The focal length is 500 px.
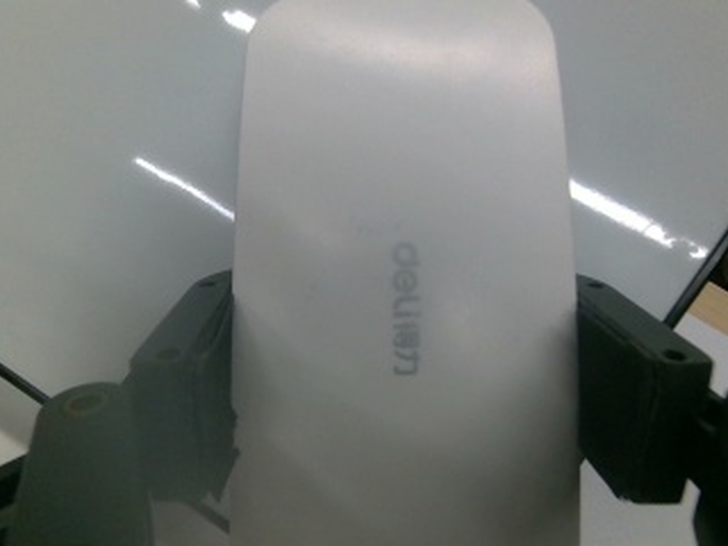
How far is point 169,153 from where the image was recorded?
0.128 meters

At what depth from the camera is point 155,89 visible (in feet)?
0.421

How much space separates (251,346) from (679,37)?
123 millimetres

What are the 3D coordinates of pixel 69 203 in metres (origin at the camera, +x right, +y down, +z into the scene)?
(-0.079, -0.019, 0.129)

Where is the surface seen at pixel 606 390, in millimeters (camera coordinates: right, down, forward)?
(38, 18, 78)

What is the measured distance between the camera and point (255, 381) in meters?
0.083

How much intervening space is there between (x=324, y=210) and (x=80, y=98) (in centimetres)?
9.0

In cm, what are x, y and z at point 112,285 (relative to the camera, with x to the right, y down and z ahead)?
(-6.7, 0.3, 12.9)

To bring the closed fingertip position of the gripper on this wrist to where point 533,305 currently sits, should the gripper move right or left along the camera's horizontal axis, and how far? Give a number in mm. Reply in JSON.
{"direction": "right", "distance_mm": 23}

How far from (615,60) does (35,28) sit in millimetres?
151

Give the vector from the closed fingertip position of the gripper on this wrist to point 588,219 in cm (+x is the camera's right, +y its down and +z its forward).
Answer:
(4.9, -1.9, 0.8)

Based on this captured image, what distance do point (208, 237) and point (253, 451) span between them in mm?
63

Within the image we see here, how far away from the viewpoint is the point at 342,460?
0.268ft

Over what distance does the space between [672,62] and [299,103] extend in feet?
0.306

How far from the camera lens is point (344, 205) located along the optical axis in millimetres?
85

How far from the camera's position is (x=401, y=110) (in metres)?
0.087

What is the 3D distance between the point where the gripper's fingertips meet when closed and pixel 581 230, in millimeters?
51

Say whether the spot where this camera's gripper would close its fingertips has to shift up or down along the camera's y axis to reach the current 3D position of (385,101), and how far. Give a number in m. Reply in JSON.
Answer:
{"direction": "up", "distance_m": 0.037}

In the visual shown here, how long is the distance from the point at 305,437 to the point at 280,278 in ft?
0.088

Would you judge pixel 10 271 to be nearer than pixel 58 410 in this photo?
No

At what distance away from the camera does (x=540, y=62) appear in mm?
90

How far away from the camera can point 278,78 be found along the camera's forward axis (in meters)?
0.090

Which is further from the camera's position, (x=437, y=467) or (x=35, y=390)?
(x=35, y=390)

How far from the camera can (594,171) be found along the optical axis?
12.1 centimetres

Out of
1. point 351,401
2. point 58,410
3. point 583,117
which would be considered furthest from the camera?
point 583,117

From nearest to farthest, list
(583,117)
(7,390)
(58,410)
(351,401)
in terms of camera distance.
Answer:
(58,410)
(351,401)
(583,117)
(7,390)
